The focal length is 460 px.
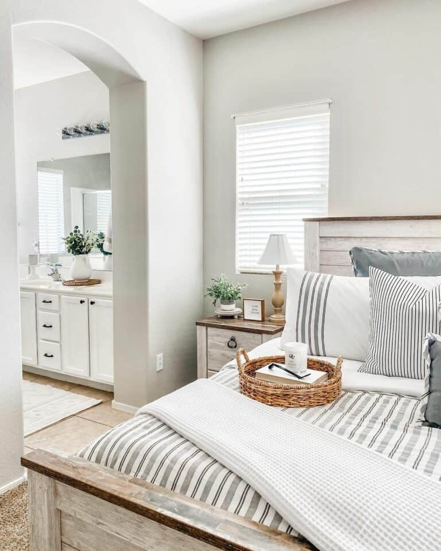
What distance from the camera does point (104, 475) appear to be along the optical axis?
3.86 feet

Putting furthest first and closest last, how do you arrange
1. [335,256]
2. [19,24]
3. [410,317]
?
[335,256] → [19,24] → [410,317]

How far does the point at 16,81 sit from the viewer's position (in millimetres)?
4363

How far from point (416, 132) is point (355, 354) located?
1522 mm

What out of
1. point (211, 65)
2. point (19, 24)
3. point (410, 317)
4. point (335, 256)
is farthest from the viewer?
point (211, 65)

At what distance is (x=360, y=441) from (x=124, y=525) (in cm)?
66

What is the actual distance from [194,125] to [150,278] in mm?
1247

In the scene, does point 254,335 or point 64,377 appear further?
point 64,377

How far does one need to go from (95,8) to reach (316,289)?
6.48ft

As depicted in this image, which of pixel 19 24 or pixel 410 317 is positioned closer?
pixel 410 317

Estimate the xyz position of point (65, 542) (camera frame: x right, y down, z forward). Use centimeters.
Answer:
(-43, 74, 126)

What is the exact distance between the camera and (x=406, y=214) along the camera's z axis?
2.81 metres

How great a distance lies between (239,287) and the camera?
3350 millimetres

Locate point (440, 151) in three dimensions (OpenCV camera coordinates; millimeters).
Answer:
(1296, -727, 2691)

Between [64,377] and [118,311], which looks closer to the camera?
[118,311]

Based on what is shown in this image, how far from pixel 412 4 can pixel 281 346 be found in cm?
219

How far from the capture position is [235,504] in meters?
1.06

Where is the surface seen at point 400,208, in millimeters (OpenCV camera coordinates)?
(1113, -412, 2826)

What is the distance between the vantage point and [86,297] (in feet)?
11.6

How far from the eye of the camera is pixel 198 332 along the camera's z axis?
319 cm

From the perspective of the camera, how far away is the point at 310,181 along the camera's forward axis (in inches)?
124

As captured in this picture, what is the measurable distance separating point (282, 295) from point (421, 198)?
1074 millimetres

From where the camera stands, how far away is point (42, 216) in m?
4.61
